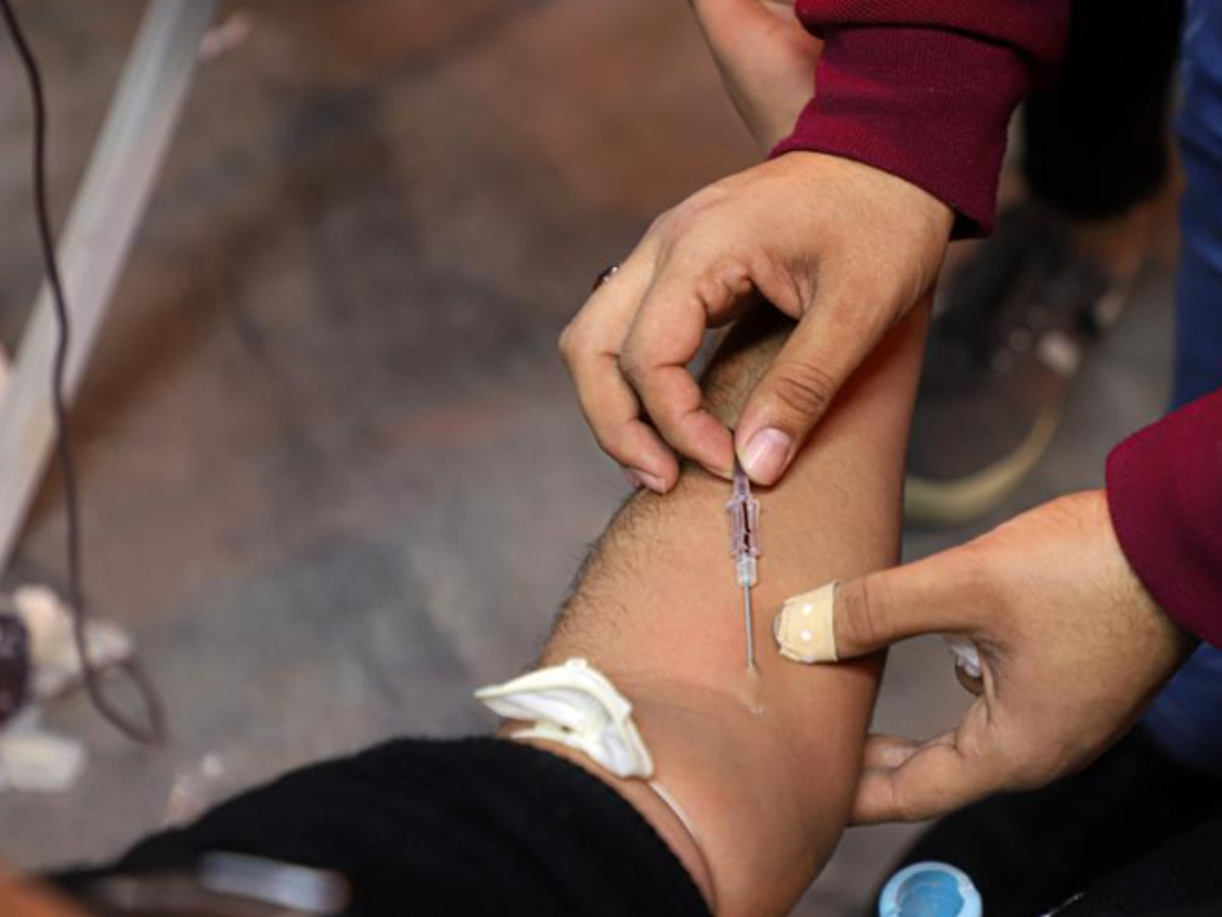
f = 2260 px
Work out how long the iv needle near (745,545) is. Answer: Best guess, 7.6 cm.
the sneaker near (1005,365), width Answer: I'd put it at 8.8 cm.
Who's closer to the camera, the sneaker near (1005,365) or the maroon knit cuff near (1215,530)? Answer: the maroon knit cuff
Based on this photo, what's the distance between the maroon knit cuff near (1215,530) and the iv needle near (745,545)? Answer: It's about 16.8 cm.
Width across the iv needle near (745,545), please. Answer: 0.9 cm, roughly.
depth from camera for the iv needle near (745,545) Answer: It's about 81.5 cm away.
